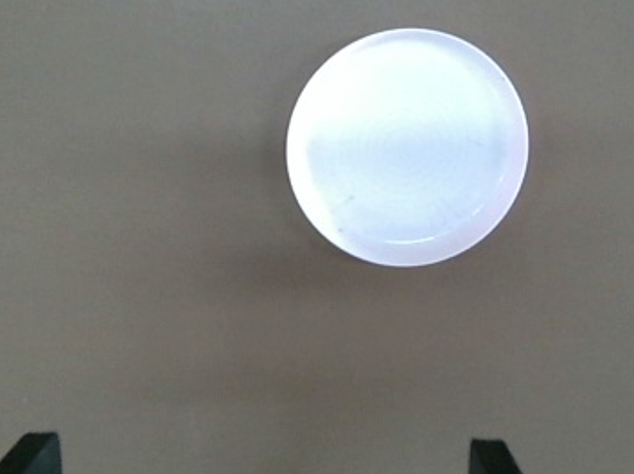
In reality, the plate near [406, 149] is 18.4 cm wide.
